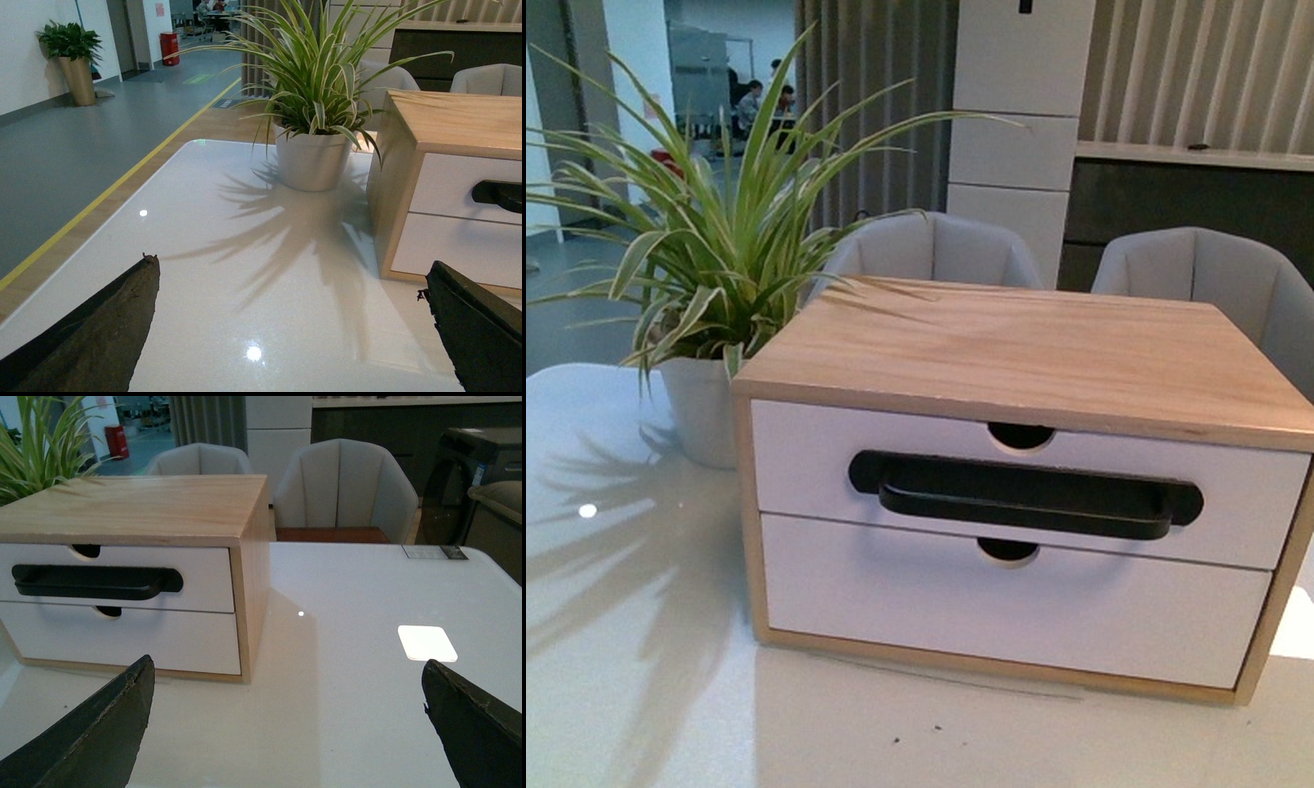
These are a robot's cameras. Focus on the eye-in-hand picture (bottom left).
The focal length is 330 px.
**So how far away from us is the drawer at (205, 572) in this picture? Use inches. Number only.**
13.6

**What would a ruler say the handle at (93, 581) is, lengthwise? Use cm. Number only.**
18.8

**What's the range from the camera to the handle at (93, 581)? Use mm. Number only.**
344

